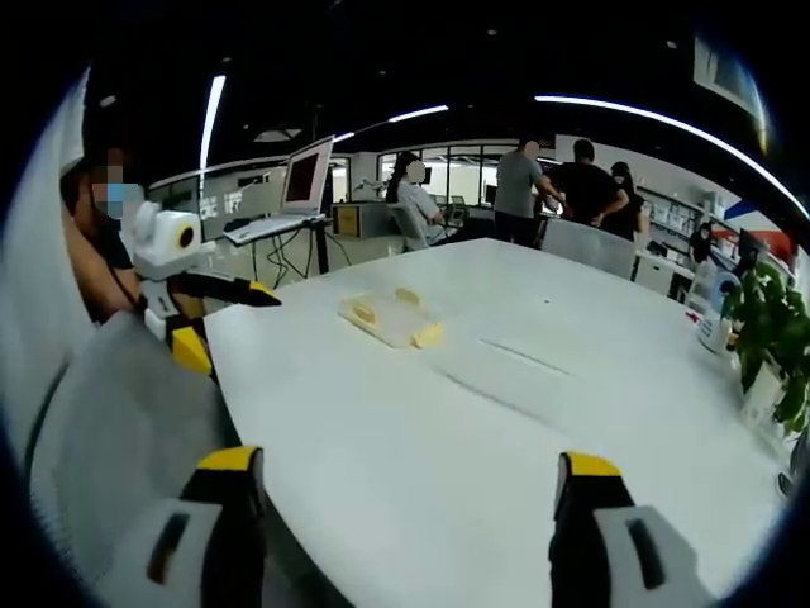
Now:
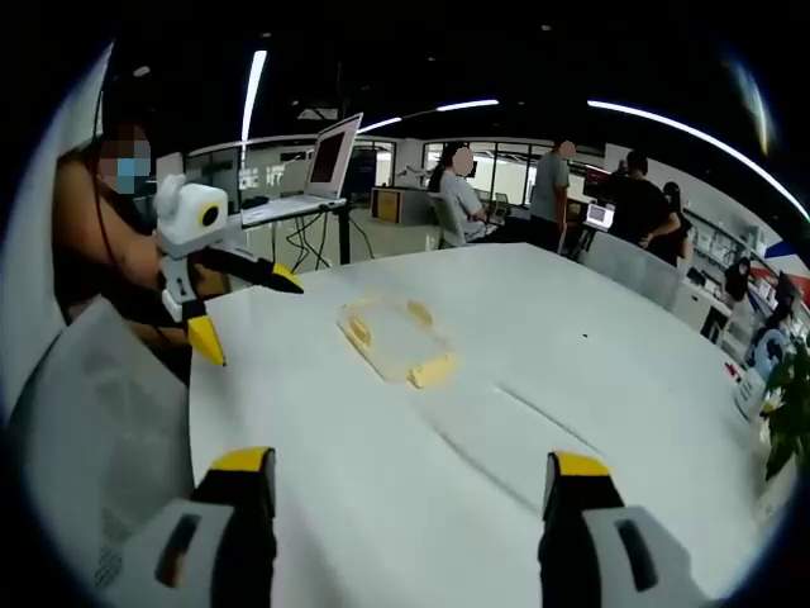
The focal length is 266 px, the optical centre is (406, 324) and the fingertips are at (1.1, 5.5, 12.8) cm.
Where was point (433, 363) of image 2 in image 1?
[428, 330]
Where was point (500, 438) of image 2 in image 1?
[494, 374]
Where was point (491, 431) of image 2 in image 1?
[486, 370]
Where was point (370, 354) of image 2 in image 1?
[375, 329]
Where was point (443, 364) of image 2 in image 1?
[436, 330]
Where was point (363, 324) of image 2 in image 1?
[367, 308]
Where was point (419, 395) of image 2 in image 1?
[422, 353]
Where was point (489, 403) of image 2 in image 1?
[479, 352]
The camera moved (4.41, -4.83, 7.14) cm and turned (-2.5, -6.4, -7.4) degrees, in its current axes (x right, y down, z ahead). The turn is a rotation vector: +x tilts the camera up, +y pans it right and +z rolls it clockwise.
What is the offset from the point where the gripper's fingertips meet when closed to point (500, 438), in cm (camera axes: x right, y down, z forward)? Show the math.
Same point in image 1: (494, 374)
Lens distortion: too large to triangulate
Estimated depth ≈ 23.4 cm
Right of the camera ≈ 9.3 cm
Down from the camera ≈ 11.3 cm
From the fingertips = (right, down, depth) - fingertips = (9.3, 11.3, 23.4) - (1.1, 5.5, 12.8) = (8.2, 5.8, 10.6) cm
Would the fingertips close on that exact spot? no
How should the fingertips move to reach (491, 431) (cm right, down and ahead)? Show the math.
Same point in image 1: (486, 370)
Lens distortion: too large to triangulate
Estimated depth ≈ 24.2 cm
Right of the camera ≈ 8.5 cm
Down from the camera ≈ 10.7 cm
From the fingertips = (right, down, depth) - fingertips = (8.5, 10.7, 24.2) - (1.1, 5.5, 12.8) = (7.4, 5.2, 11.4) cm
Would the fingertips close on that exact spot? no
